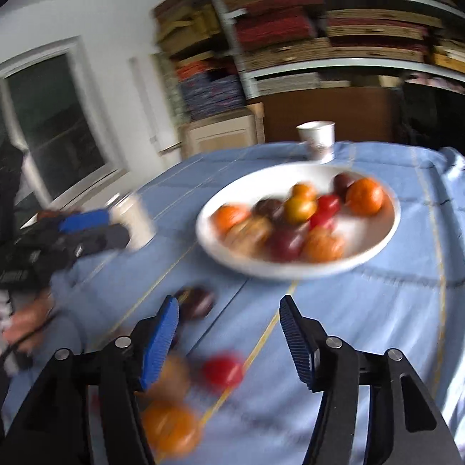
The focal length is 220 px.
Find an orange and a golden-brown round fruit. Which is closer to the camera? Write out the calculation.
Orange: at (364, 197), depth ≈ 22.2 cm
Golden-brown round fruit: at (299, 209), depth ≈ 24.5 cm
Depths: 22.2 < 24.5
Closer: orange
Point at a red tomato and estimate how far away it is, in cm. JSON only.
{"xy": [223, 370], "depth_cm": 13.6}
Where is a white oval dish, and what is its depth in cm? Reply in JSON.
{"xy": [366, 234], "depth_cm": 21.8}
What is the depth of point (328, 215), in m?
0.251
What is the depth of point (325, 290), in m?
0.192
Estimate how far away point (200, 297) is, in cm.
20.5
